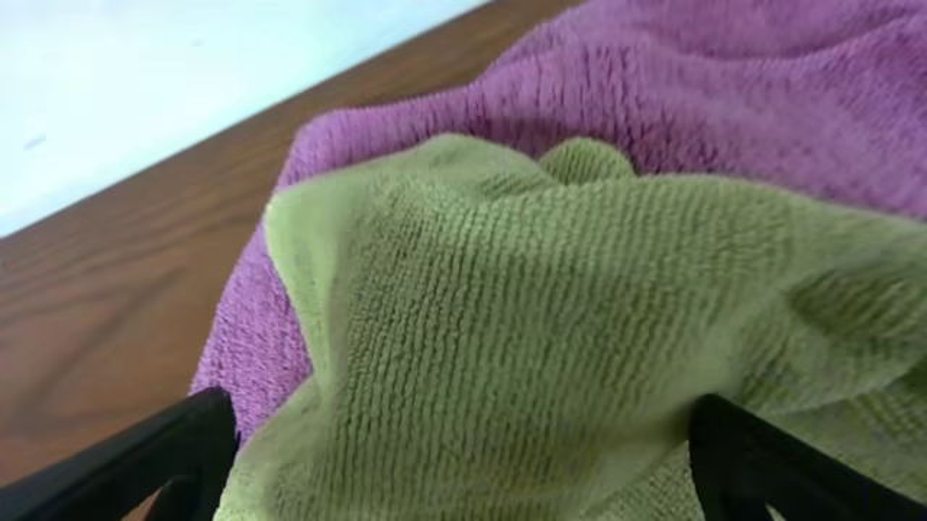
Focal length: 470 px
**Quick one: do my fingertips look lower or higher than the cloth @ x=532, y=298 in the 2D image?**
The fingertips are lower in the 2D image.

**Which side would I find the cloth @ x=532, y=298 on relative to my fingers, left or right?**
It's right for the cloth @ x=532, y=298.

